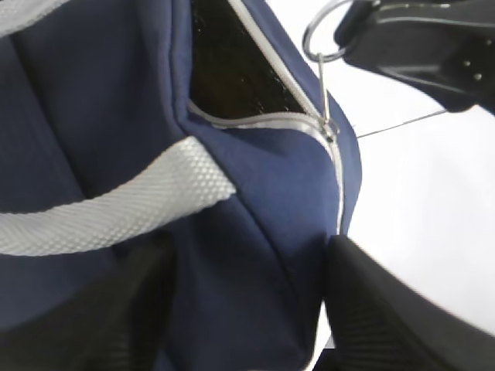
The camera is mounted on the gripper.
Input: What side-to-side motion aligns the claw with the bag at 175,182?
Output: 2.3 cm to the left.
